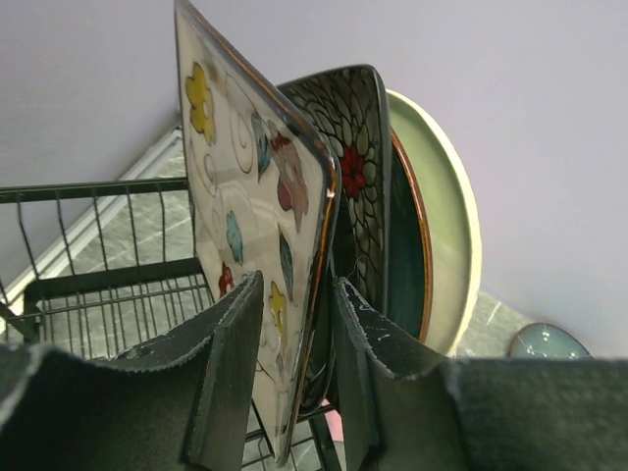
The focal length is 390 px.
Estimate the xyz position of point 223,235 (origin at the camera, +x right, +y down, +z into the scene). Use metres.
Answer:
(-0.062, -0.001, 0.267)

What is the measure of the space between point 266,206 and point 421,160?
0.091 meters

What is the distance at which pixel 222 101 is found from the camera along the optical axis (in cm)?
19.5

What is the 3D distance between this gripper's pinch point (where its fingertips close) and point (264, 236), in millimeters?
41

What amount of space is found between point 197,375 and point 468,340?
0.655 metres

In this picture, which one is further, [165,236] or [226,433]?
[165,236]

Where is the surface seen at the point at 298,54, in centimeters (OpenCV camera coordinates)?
(-1.9, -24.8, 51.7)

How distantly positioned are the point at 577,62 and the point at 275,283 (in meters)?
0.420

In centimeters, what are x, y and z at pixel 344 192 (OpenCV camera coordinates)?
(1.8, -2.6, 21.9)

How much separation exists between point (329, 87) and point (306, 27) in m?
0.348

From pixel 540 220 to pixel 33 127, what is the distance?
642mm

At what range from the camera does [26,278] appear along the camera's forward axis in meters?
0.476

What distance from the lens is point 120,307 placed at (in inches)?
18.44

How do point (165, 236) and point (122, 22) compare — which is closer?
point (122, 22)

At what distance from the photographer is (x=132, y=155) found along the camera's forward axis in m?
0.607

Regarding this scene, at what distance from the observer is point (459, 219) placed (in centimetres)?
19.6

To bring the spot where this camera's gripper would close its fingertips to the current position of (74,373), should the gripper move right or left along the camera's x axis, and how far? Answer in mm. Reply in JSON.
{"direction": "left", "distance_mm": 19}

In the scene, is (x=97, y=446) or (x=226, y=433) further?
(x=226, y=433)

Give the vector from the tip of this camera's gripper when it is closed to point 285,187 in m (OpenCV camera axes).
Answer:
(-0.005, -0.037, -0.004)

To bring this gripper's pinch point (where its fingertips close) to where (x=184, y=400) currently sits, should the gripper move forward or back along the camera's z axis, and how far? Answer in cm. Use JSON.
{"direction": "back", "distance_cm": 8.6}

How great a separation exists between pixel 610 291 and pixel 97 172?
31.27 inches

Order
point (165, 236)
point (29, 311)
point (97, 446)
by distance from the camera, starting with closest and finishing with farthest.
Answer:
point (97, 446) → point (29, 311) → point (165, 236)

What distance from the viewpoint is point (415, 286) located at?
0.177 m

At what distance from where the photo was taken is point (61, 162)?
0.451m

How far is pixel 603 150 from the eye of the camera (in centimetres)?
45.0

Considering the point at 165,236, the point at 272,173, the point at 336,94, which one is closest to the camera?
the point at 272,173

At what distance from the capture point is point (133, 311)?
18.61 inches
